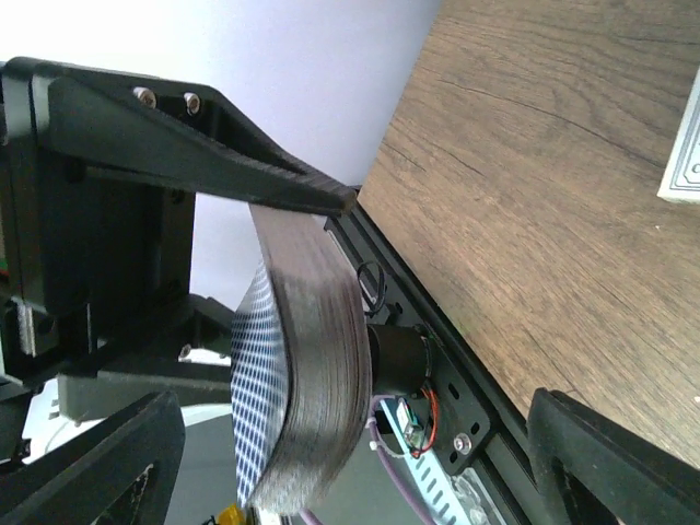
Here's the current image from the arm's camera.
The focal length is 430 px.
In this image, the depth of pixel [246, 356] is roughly 116 millimeters.
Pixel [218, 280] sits 648 millimeters from the camera.
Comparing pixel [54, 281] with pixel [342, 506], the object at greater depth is pixel [342, 506].
